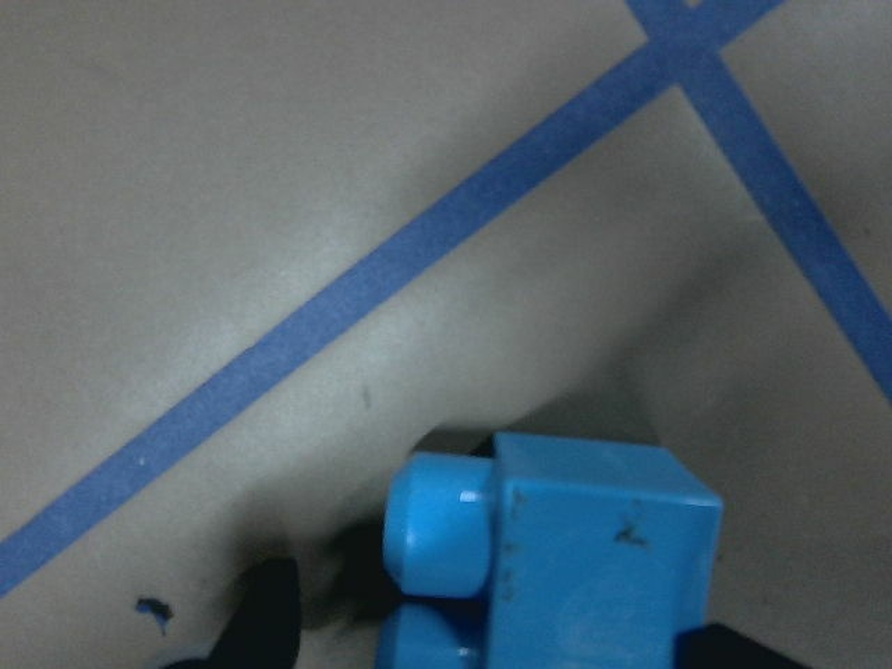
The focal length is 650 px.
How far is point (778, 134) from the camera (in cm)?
13.3
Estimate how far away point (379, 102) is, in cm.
13.3
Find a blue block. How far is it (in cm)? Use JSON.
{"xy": [580, 542], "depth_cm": 10.9}
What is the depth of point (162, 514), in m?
0.144
